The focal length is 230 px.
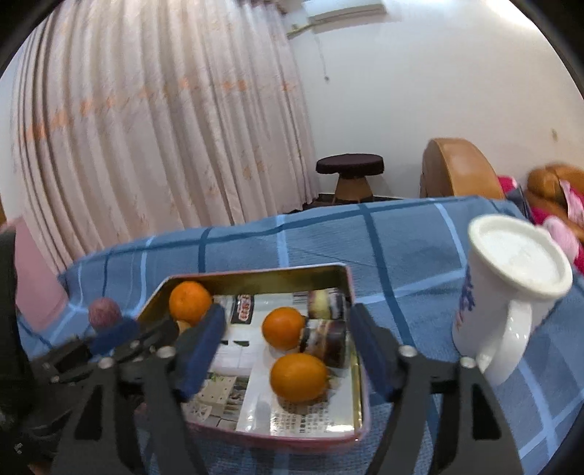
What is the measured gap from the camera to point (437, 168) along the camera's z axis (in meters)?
1.002

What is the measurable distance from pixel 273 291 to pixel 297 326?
0.067 meters

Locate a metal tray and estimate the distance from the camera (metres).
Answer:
[255, 277], 0.221 metres

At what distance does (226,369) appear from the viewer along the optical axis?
0.171 m

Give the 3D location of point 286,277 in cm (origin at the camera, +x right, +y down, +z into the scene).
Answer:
(0.1, 2.7, 21.7)

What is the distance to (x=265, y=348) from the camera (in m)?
0.185

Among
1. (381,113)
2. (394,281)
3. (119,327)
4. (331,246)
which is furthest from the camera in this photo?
(381,113)

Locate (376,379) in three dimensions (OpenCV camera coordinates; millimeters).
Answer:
(36, 51, 72)

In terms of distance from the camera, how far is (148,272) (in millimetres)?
280

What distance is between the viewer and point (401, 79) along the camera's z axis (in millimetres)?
1454

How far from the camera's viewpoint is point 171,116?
3.338 feet

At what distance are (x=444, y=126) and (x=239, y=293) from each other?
93.61 inches

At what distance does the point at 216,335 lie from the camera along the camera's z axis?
0.100m

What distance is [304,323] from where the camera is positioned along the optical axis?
16.3 cm

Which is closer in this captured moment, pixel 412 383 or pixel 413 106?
pixel 412 383

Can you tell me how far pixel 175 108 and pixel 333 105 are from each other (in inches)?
65.01

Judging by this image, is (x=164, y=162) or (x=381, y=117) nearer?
(x=164, y=162)

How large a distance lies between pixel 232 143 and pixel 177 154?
437mm

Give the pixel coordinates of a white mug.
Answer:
(511, 292)
